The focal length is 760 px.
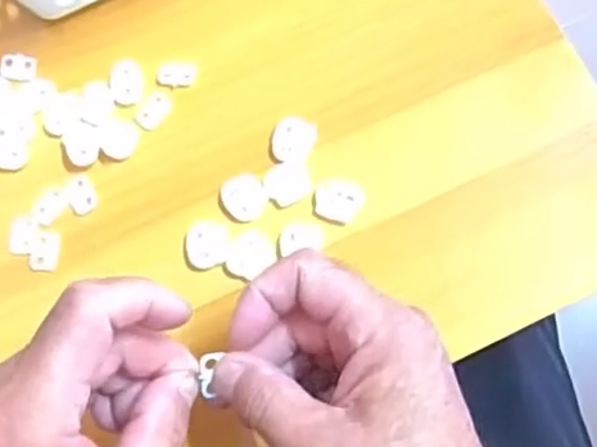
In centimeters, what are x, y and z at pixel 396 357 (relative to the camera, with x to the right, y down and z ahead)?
(3.6, 5.0, 28.2)

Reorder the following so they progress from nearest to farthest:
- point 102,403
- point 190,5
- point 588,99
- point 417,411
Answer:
point 417,411
point 102,403
point 588,99
point 190,5

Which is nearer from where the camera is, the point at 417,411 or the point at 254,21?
the point at 417,411

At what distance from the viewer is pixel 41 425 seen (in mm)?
246

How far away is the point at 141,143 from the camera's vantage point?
393mm

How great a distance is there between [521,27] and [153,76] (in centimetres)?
19.4

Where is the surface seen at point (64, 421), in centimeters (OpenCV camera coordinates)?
(-7.5, 6.3, 25.0)

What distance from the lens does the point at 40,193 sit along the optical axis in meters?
0.391

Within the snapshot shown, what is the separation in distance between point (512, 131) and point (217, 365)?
0.185 metres

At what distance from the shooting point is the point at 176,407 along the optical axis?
11.60 inches

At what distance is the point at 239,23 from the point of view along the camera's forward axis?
405 millimetres

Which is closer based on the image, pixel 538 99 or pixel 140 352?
pixel 140 352

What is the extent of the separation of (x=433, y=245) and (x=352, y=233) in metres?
0.040

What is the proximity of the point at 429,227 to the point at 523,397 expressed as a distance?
121 mm

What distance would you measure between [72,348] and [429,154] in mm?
204

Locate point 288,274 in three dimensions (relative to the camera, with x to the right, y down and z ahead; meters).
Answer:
(-0.004, 0.020, 0.300)

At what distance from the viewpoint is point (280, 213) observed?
0.376 metres

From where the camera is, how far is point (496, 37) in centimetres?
39.0

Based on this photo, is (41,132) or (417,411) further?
(41,132)

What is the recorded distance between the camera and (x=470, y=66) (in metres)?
0.389

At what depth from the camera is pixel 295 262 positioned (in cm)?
30.0

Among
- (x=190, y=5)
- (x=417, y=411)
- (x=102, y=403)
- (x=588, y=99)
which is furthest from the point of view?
(x=190, y=5)

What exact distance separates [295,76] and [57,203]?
13.7 cm
